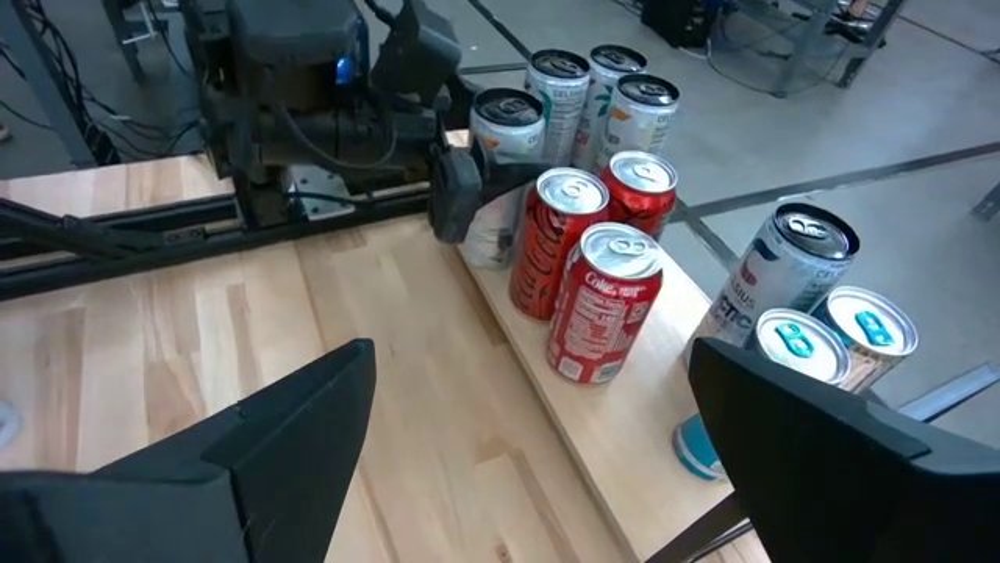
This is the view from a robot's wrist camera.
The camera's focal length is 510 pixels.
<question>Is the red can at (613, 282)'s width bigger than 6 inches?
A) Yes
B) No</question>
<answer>B</answer>
